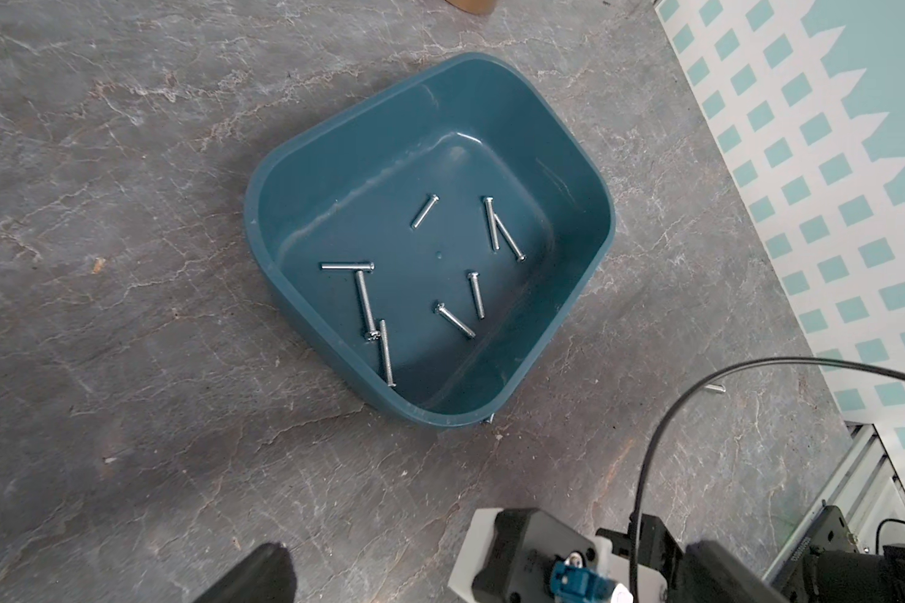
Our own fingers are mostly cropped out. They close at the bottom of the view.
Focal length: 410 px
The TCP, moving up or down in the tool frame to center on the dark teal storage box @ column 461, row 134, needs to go 2.9 inches up.
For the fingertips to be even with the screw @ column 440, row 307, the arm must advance 7.9 inches.
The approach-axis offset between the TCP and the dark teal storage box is 12.3 inches.
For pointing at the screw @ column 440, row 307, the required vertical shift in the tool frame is down.
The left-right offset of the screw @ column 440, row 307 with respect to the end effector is 1.1 inches to the left.
